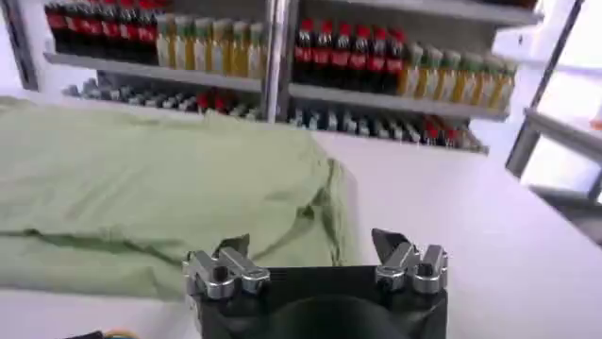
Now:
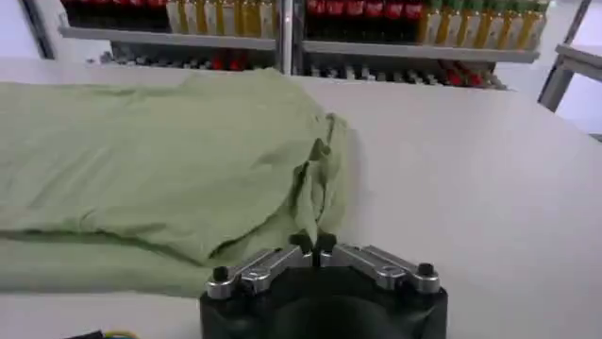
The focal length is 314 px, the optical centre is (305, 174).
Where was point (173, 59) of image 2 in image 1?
[158, 92]
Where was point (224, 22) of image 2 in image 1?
[212, 61]
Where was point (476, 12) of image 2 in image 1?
[451, 72]
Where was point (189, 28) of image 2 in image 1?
[177, 65]
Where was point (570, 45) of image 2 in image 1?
[536, 109]
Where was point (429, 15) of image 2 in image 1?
[409, 71]
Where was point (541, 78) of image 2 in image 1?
[511, 136]
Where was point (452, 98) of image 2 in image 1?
[426, 156]
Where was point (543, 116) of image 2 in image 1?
[512, 180]
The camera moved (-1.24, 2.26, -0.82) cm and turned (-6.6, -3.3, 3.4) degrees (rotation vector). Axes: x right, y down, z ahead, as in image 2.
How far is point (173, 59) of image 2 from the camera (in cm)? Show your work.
Match in image 1: (158, 92)
Lens distortion: small
With the camera's turn undone = (158, 92) rotated by (6.6, 3.3, -3.4) degrees = (169, 63)
Parallax in x = 169 - 173 = -4 px, too small to triangulate
Depth by eye ≈ 148.1 cm
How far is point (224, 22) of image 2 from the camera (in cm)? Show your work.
Match in image 1: (212, 61)
Lens distortion: small
With the camera's turn undone = (212, 61) rotated by (6.6, 3.3, -3.4) degrees = (220, 26)
Parallax in x = 220 - 224 = -4 px, too small to triangulate
Depth by eye ≈ 121.5 cm
